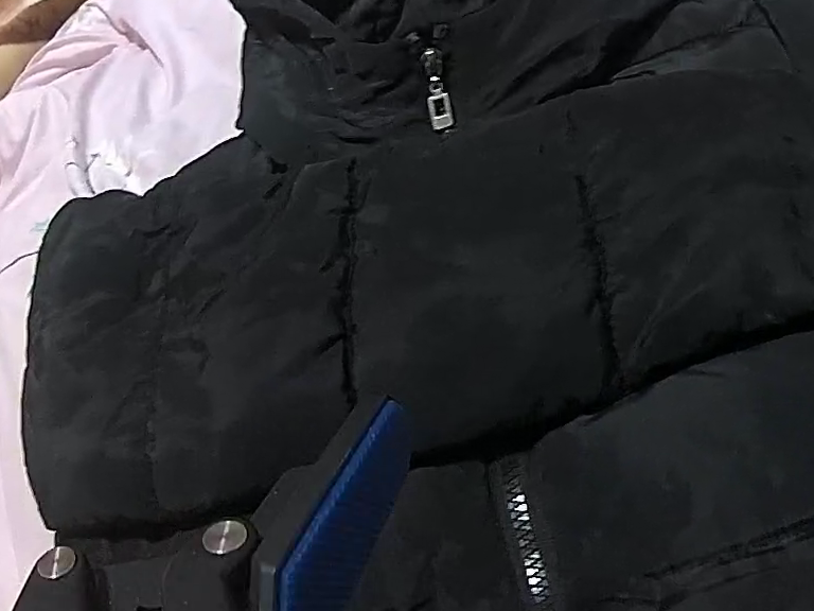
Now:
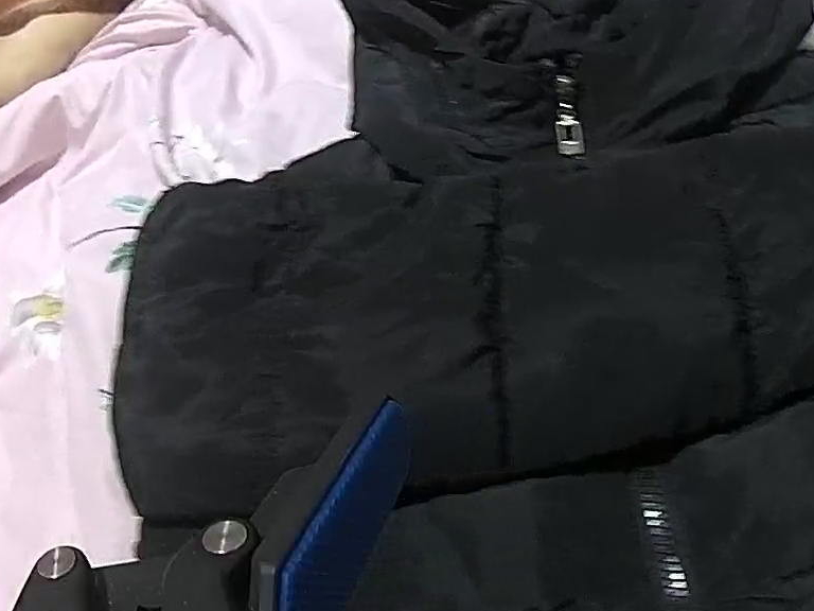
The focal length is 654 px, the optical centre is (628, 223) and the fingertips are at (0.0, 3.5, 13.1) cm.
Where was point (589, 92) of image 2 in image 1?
[459, 62]
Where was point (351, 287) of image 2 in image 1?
[217, 286]
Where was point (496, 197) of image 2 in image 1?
[351, 180]
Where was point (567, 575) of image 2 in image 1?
[440, 572]
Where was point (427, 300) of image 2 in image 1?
[277, 293]
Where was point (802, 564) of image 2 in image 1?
[675, 559]
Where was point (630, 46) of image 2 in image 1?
[499, 9]
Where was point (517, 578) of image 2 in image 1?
[384, 577]
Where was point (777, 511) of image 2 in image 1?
[646, 500]
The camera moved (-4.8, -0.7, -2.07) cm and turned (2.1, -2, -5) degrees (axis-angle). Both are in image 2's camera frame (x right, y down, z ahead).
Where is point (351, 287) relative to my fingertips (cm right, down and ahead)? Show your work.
In image 1: (217, 286)
Lens distortion: too large to triangulate
Depth ≈ 25.6 cm
Right of the camera ≈ -11.6 cm
Down from the camera ≈ 2.7 cm
From the fingertips = (right, down, depth) - fingertips = (-11.6, 2.7, 25.6) - (0.0, 3.5, 13.1) = (-11.6, -0.8, 12.5) cm
Is that point where the fingertips would close? no
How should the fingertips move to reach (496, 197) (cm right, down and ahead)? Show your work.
In image 1: (351, 180)
Lens distortion: too large to triangulate
Depth ≈ 28.6 cm
Right of the camera = (x - centre x) · depth / focal length = (496 - 628) · 28.6 / 654 = -5.8 cm
Down from the camera = (y - centre y) · depth / focal length = (197 - 223) · 28.6 / 654 = -1.1 cm
From the fingertips = (right, down, depth) - fingertips = (-5.8, -1.1, 28.6) - (0.0, 3.5, 13.1) = (-5.8, -4.6, 15.5) cm
Is that point where the fingertips would close? no
